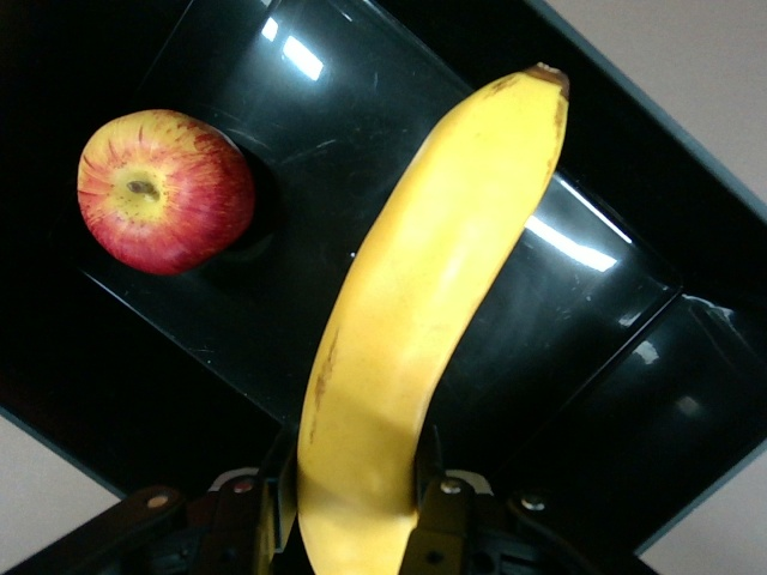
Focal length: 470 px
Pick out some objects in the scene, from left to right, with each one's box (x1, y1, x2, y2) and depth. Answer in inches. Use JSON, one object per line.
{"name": "black plastic bin", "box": [0, 0, 767, 549], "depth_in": 10.2}
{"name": "red apple", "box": [78, 110, 255, 274], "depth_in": 7.5}

